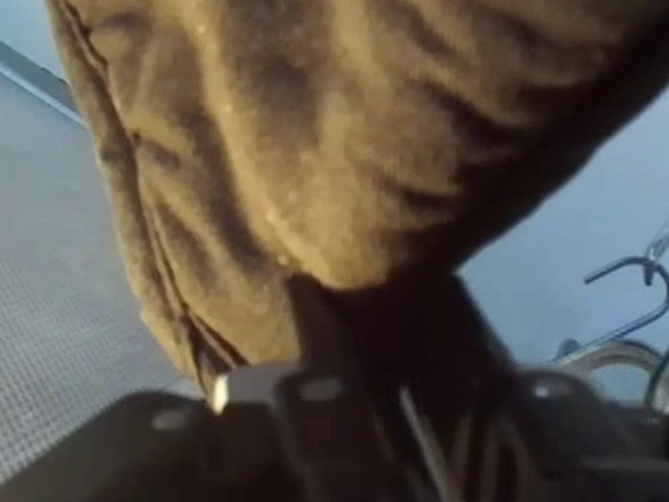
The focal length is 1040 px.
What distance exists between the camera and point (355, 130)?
0.15 m

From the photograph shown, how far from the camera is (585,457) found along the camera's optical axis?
0.11 m

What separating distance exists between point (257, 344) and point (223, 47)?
0.05m

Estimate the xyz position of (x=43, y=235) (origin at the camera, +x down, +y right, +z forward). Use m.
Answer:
(-0.006, -0.107, 0.371)

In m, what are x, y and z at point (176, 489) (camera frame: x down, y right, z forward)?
(0.026, -0.017, 0.111)

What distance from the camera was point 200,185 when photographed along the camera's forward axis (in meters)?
0.17

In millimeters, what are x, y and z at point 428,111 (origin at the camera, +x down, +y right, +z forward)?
(-19, 12, 143)

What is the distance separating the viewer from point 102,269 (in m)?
0.38

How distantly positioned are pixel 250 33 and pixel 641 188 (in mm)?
389

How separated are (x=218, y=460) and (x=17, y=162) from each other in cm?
33.4

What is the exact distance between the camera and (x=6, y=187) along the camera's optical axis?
393mm

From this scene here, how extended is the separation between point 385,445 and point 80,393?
0.20m

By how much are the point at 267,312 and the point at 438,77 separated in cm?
4.7

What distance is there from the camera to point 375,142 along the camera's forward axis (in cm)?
14.8

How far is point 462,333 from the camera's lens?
5.82 inches

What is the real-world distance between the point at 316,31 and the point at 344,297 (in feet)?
0.13

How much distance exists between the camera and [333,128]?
15.0cm

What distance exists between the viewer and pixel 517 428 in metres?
0.12
